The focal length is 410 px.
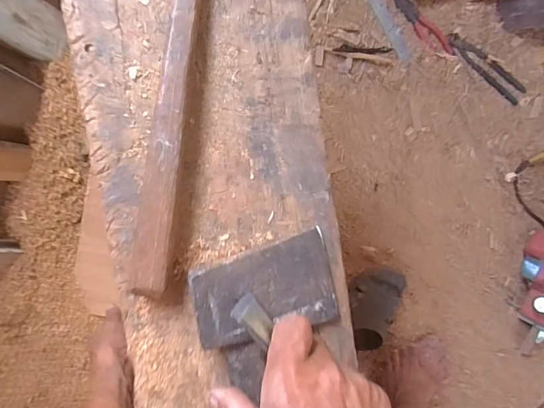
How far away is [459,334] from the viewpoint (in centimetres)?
102.0

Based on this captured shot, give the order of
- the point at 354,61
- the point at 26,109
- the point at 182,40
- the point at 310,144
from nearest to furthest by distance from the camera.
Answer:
the point at 182,40, the point at 310,144, the point at 26,109, the point at 354,61

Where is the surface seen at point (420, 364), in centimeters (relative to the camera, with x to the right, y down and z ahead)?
(28.3, 30.8, 79.7)

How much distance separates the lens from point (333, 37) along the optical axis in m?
0.892

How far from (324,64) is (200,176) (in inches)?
26.06

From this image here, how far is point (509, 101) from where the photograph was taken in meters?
0.958

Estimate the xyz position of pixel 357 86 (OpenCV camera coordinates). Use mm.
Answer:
(189, -262, 927)

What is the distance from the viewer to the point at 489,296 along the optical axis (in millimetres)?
1009

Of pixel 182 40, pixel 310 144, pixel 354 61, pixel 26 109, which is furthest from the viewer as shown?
pixel 354 61

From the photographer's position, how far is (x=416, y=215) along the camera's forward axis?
3.249 ft

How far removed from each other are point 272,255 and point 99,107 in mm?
176

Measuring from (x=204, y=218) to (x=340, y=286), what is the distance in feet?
0.407

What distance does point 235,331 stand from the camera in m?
0.304

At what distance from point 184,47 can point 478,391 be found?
1095mm

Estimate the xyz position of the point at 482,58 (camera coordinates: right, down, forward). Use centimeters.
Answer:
(47.1, -32.6, 93.7)

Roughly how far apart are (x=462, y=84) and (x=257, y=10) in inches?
30.56

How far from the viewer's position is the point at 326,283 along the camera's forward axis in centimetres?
33.3

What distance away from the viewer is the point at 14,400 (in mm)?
683

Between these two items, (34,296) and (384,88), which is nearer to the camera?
(34,296)

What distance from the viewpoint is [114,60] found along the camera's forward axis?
317 mm

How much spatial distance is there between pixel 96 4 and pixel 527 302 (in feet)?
3.388

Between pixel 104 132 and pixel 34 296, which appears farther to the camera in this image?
pixel 34 296

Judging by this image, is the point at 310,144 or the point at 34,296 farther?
the point at 34,296
